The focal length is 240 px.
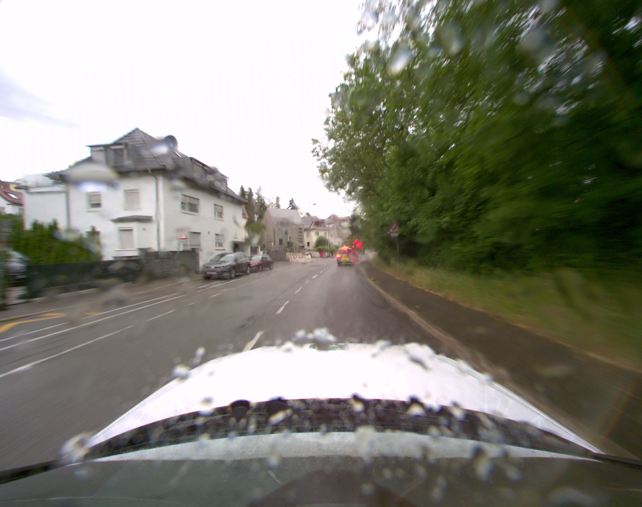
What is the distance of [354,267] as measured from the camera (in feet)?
76.5

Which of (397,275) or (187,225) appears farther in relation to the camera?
(187,225)

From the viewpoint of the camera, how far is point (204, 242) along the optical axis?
21.7 metres

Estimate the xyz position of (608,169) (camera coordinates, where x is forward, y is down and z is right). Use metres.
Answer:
(4.94, -1.66, 5.82)

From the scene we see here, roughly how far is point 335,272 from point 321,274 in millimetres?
1746

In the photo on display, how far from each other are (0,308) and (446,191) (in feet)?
49.6

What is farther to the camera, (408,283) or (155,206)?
(155,206)

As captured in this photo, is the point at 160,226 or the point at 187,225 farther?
the point at 187,225

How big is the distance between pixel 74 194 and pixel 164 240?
26.4 feet

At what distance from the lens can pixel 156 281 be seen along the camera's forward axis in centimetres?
1319

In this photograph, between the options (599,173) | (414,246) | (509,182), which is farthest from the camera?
(414,246)

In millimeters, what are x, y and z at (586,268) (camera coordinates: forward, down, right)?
(4924, 343, 5345)

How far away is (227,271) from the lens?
14.3 metres

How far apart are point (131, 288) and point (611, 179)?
16484 millimetres

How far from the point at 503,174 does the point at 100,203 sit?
24221mm

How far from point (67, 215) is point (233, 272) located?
1433 cm

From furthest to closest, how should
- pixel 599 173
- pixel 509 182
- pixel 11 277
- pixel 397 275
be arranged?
pixel 397 275 > pixel 11 277 > pixel 509 182 > pixel 599 173

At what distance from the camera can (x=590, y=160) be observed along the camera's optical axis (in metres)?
4.49

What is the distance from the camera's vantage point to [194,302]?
25.4 feet

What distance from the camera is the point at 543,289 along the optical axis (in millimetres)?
4595

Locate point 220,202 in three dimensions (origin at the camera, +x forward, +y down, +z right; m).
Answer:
(24.53, -5.01, -10.75)

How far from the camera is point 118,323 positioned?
219 inches

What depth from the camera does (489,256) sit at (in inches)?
320
